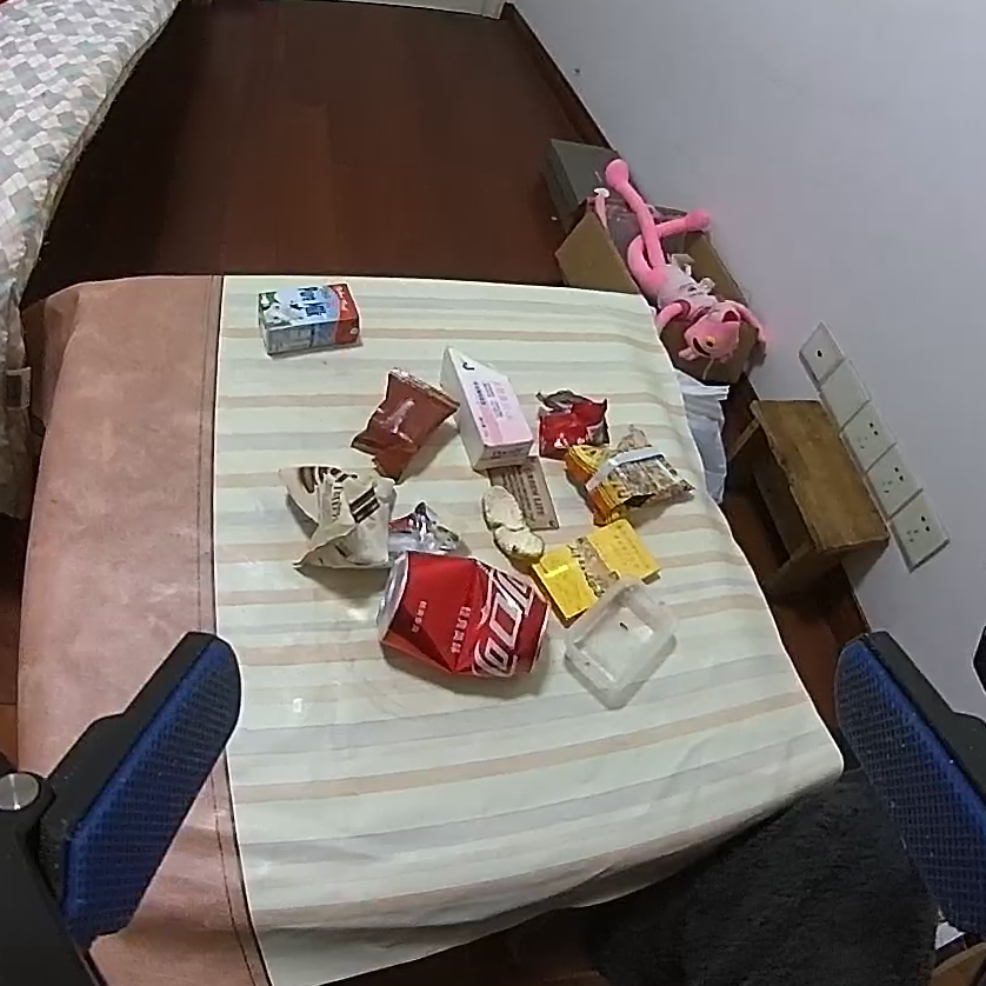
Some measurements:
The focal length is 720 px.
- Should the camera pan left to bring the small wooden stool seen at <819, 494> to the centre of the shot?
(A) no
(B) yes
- (A)
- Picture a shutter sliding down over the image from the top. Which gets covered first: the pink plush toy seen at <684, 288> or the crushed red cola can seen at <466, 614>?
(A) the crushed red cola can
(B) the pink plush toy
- (B)
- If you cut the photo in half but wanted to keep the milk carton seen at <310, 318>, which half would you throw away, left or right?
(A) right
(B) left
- (A)
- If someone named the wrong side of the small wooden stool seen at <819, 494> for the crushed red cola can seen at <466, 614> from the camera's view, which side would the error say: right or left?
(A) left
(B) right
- (B)
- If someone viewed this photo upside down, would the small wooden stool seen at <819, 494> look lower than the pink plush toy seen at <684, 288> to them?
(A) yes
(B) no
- (B)
